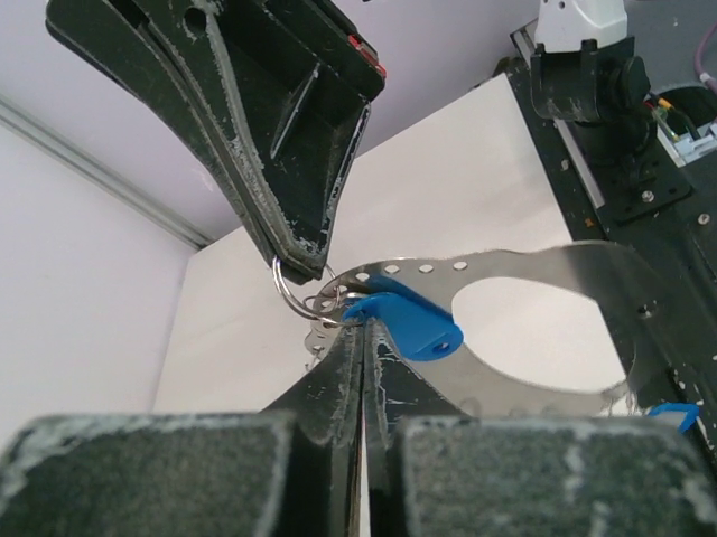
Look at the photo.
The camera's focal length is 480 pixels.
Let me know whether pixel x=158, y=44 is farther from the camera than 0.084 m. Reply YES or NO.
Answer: YES
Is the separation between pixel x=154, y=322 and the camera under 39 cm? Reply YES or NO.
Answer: NO
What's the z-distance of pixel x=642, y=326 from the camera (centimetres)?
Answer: 41.3 cm
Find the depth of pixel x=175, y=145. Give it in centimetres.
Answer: 87.4 cm
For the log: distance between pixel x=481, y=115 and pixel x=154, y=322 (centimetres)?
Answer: 66.8 cm
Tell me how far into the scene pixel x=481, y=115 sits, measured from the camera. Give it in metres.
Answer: 0.688 m
